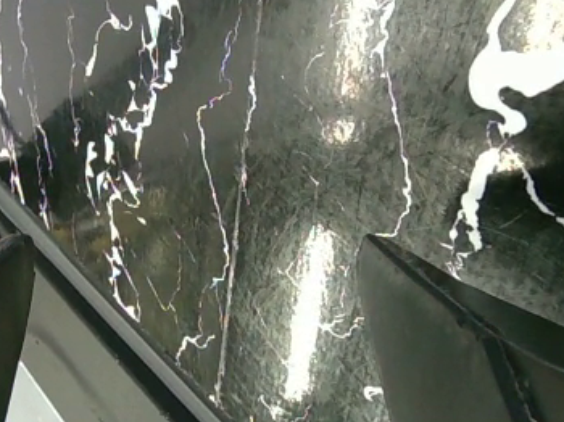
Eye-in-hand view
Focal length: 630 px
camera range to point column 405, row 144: 6.3in.
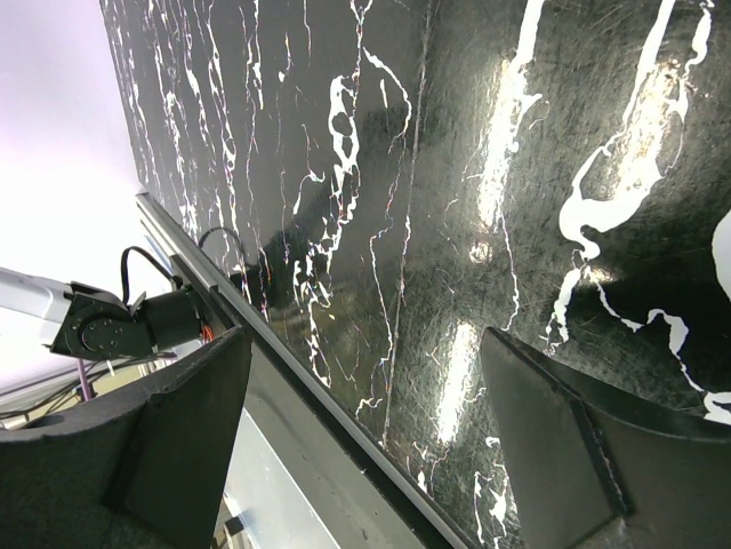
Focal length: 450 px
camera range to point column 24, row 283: 16.1in.
